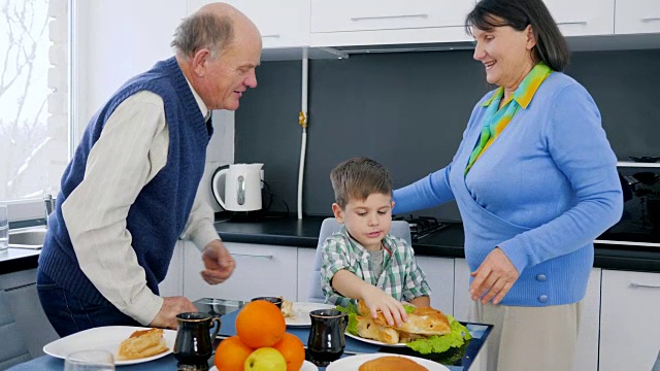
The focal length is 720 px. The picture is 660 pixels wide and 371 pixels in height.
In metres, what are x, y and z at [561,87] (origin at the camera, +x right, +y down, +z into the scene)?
(0.54, -0.23, 1.70)

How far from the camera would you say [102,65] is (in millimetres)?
3172

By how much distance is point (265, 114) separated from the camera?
11.2ft

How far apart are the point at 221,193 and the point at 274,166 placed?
282 mm

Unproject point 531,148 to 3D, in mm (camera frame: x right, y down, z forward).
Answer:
(476, -86, 1711)

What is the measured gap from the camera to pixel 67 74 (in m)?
3.17

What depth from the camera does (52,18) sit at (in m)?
3.08

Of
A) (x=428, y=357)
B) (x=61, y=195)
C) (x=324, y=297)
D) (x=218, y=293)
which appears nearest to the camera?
(x=428, y=357)

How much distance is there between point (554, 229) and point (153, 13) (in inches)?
83.2

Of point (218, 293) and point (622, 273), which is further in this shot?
point (218, 293)

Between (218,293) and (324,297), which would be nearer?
(324,297)

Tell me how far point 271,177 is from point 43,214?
1.01m

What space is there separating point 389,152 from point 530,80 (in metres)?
1.46

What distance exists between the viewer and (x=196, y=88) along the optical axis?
5.67ft

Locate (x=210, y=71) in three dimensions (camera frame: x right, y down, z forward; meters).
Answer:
(-0.28, -0.26, 1.68)

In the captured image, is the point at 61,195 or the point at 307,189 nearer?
the point at 61,195

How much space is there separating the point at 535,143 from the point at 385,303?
55 cm

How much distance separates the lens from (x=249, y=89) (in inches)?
133

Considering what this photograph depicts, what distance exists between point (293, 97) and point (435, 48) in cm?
72

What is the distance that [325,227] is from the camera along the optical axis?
2.26 metres

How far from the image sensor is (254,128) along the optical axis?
11.2ft

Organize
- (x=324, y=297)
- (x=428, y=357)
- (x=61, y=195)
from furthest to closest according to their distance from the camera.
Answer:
(x=324, y=297) > (x=61, y=195) > (x=428, y=357)

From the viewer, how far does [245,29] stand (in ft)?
5.51
